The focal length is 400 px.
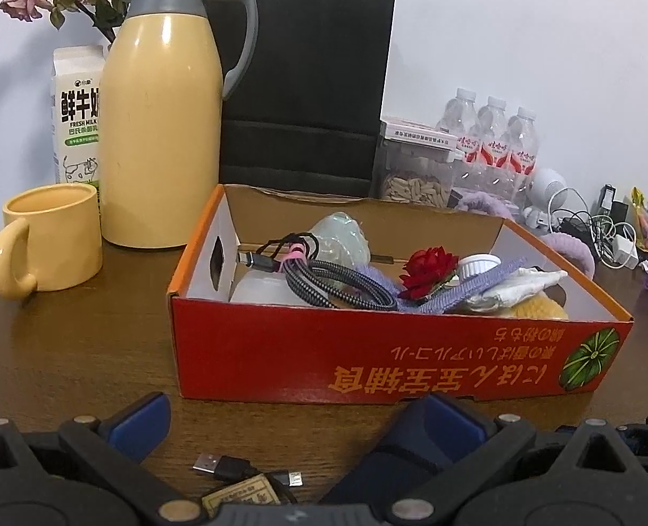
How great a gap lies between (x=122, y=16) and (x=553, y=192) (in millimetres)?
745

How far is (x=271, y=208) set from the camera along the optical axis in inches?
15.91

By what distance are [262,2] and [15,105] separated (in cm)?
48.3

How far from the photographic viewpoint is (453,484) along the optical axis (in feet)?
0.21

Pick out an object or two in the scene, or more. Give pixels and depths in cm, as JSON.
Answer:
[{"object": "milk carton", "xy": [75, 118], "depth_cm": 40.4}, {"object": "red box", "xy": [352, 362], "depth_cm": 21.3}]

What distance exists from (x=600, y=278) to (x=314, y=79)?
0.53 m

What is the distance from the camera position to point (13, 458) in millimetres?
60

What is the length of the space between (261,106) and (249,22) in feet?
0.52

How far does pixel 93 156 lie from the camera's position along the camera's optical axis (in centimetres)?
43.7

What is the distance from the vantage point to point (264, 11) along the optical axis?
0.45 meters

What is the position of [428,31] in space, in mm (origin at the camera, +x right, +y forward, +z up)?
(178, 566, 387)

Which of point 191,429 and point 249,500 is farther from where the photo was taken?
point 191,429

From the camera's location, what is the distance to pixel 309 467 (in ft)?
0.61

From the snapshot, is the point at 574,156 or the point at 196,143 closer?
the point at 196,143

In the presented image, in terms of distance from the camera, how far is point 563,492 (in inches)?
2.15

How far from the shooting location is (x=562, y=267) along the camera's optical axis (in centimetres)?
33.5

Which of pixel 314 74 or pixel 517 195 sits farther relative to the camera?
pixel 517 195

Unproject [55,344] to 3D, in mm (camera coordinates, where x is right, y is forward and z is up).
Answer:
(-195, 236, -56)
